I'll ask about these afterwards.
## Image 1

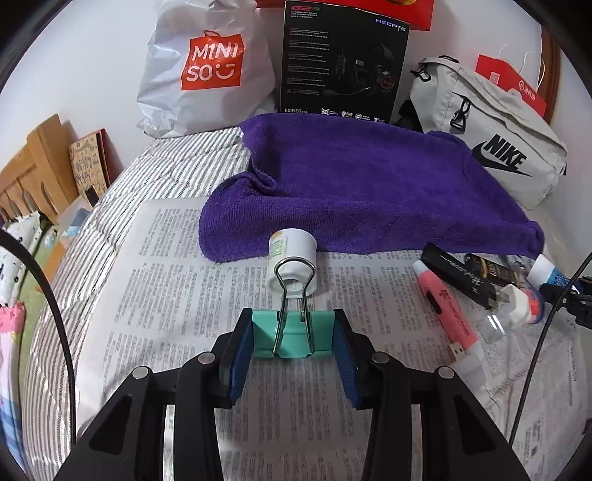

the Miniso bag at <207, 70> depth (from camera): 0.213 meters
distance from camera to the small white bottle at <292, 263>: 0.120 meters
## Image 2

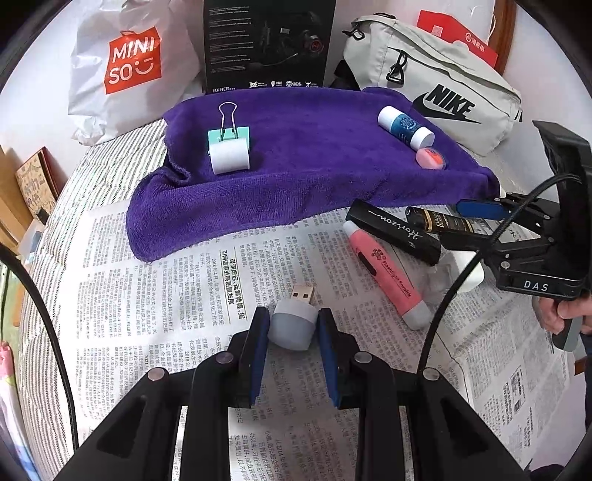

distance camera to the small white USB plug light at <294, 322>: 0.108 meters
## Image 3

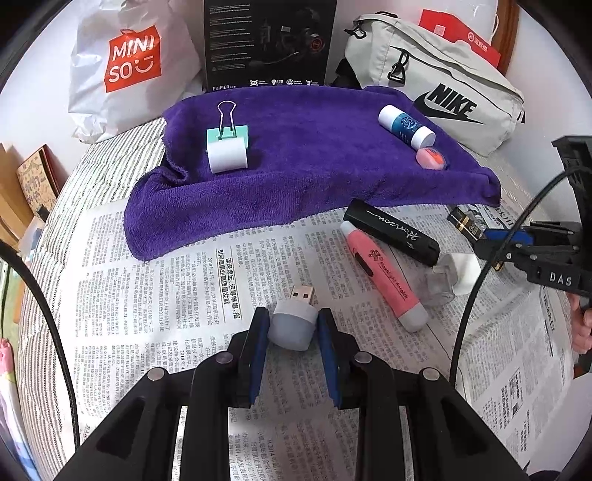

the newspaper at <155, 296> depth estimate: 0.126 meters
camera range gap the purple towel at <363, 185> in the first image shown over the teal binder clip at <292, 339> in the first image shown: 0.105 meters
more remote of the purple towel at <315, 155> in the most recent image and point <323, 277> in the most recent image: The purple towel at <315, 155> in the most recent image
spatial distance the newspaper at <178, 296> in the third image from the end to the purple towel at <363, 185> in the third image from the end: 0.191 meters
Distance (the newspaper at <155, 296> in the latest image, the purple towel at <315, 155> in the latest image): 0.182 meters
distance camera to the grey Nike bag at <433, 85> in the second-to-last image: 0.239 meters
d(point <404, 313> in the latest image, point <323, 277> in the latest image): 0.056 meters
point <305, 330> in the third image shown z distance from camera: 0.108 meters
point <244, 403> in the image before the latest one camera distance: 0.063 meters
